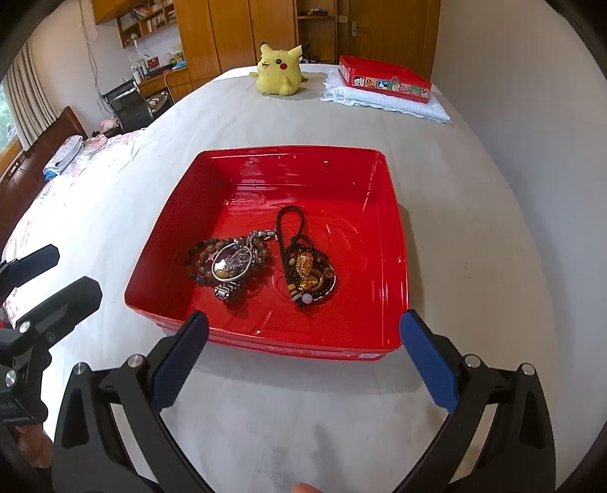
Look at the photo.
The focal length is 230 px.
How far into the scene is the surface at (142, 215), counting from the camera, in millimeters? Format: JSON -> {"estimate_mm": 311}
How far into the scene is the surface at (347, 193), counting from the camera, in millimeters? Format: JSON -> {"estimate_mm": 309}
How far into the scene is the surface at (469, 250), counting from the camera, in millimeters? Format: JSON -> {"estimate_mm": 256}
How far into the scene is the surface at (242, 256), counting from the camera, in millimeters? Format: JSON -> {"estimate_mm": 243}
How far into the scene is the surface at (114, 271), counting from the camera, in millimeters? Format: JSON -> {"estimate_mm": 255}
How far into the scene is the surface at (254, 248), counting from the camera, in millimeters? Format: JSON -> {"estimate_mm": 258}
